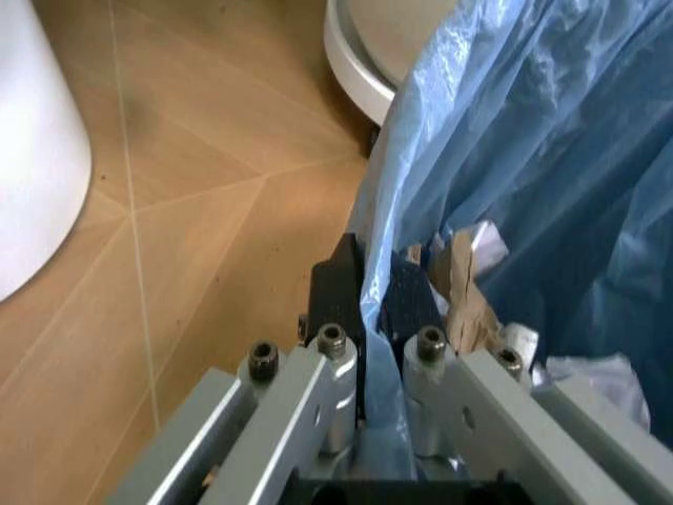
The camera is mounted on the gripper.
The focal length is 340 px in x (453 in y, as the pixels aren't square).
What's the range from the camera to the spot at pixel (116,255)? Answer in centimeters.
45.8
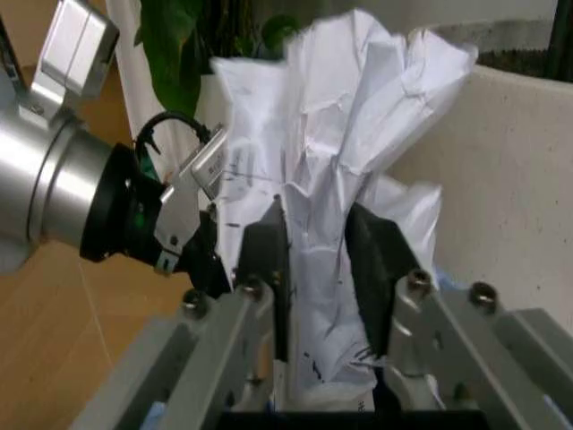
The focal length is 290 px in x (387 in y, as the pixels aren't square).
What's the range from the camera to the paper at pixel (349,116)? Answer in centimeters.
11.4
